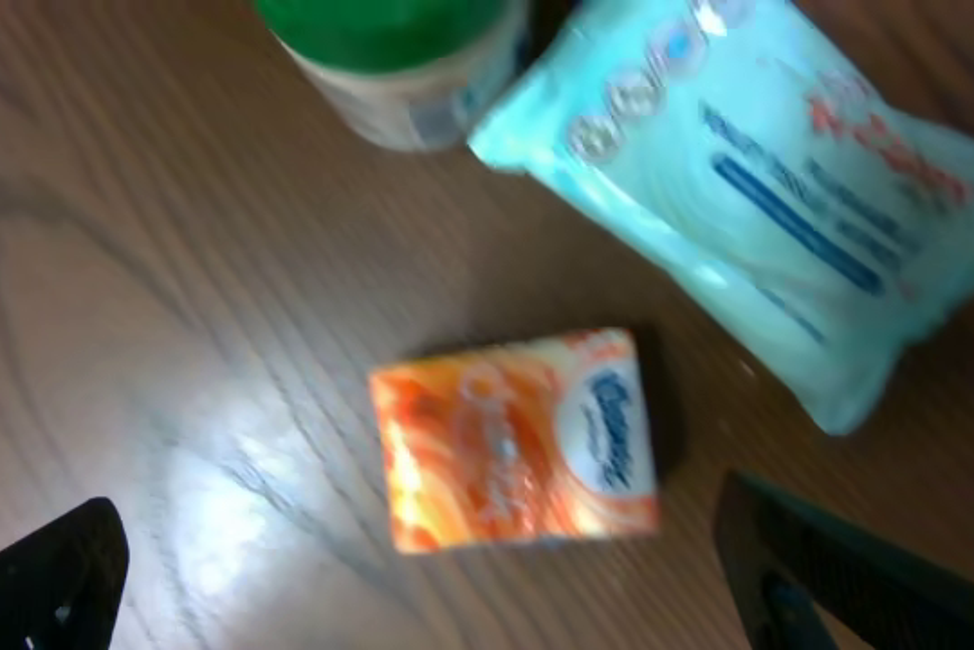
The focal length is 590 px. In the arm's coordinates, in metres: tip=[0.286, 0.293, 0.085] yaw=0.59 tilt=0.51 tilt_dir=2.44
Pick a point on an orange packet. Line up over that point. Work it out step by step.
Orange packet: pixel (516, 459)
Going straight down, the gripper lands at: (440, 465)
Offset right in the picture ~ 0.020 m
Offset up in the picture ~ 0.002 m
Picture right, in the arm's axes = (cos(yaw), sin(yaw)) = (cos(0.59), sin(0.59)) = (0.831, 0.556)
Picture up, in the arm's axes = (-sin(yaw), cos(yaw)) = (-0.556, 0.831)
Move = offset right * picture right + offset up * picture up = 0.020 * (0.831, 0.556) + 0.002 * (-0.556, 0.831) = (0.016, 0.013) m
Target = tip + move = (0.286, 0.293) + (0.016, 0.013) = (0.302, 0.306) m
Length of the move = sqrt(0.016**2 + 0.013**2) = 0.021 m
Lined up to begin with (within 0.02 m)? 0.021 >= 0.02, so no
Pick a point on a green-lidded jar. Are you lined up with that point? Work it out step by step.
Green-lidded jar: pixel (394, 53)
Going straight down, the gripper lands at: (440, 465)
Offset right in the picture ~ -0.005 m
Offset up in the picture ~ 0.091 m
Picture right, in the arm's axes = (cos(yaw), sin(yaw)) = (cos(0.59), sin(0.59)) = (0.831, 0.556)
Picture up, in the arm's axes = (-sin(yaw), cos(yaw)) = (-0.556, 0.831)
Move = offset right * picture right + offset up * picture up = -0.005 * (0.831, 0.556) + 0.091 * (-0.556, 0.831) = (-0.055, 0.073) m
Target = tip + move = (0.286, 0.293) + (-0.055, 0.073) = (0.231, 0.366) m
Length of the move = sqrt((-0.055)**2 + 0.073**2) = 0.091 m
Lined up (within 0.02 m)? 0.091 >= 0.02, so no
